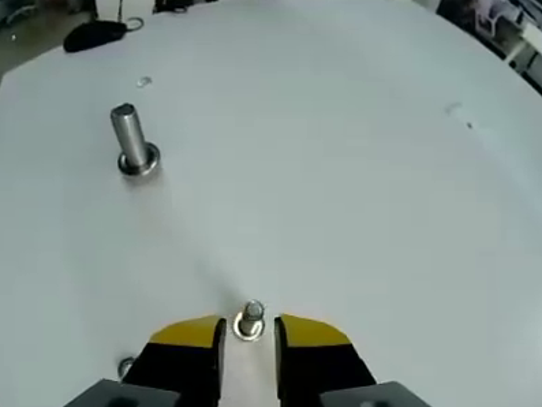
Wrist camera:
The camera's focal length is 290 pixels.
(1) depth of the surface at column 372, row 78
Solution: approximately 34.7 cm
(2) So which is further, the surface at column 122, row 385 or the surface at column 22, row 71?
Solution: the surface at column 22, row 71
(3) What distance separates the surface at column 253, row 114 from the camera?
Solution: approximately 27.6 cm
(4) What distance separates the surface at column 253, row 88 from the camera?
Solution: approximately 30.1 cm
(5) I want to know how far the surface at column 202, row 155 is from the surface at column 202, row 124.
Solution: approximately 3.9 cm
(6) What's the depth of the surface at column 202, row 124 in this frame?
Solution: approximately 25.9 cm
